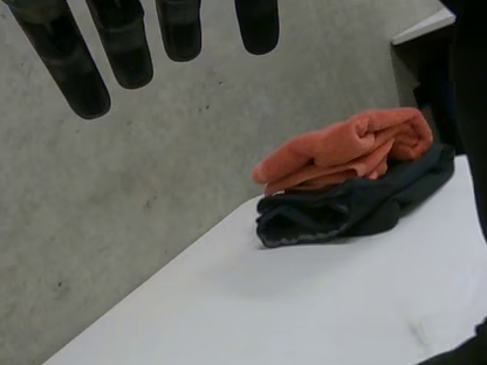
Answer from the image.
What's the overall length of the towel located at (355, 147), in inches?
Approximately 9in
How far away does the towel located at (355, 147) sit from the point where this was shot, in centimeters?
Approximately 54cm
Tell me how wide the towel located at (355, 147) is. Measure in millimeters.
Approximately 67mm
